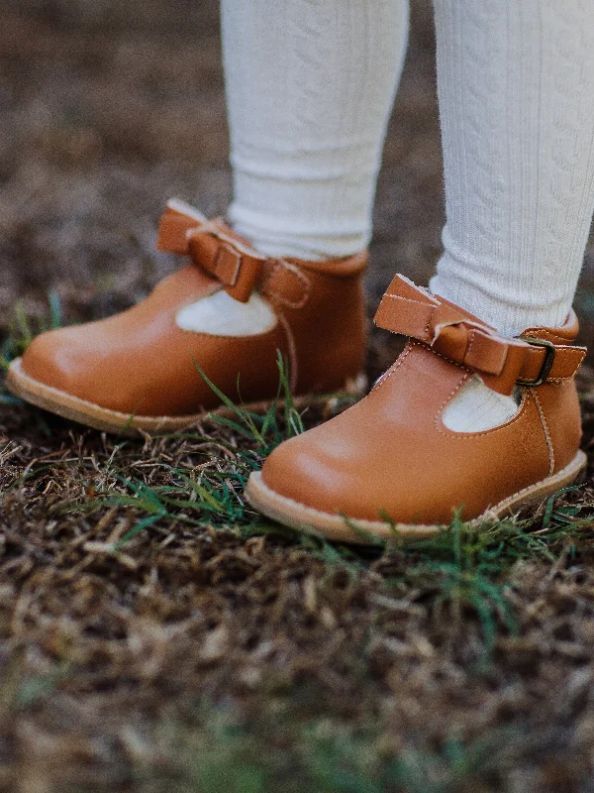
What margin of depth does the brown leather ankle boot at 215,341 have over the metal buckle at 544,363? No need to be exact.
3 in.

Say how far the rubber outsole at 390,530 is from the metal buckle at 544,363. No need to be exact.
3 in.

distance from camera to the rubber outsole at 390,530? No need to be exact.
19 in.

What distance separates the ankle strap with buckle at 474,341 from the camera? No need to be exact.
20 in.

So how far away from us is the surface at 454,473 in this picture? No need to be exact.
20 in.

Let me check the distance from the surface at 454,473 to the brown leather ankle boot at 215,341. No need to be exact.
5 in.

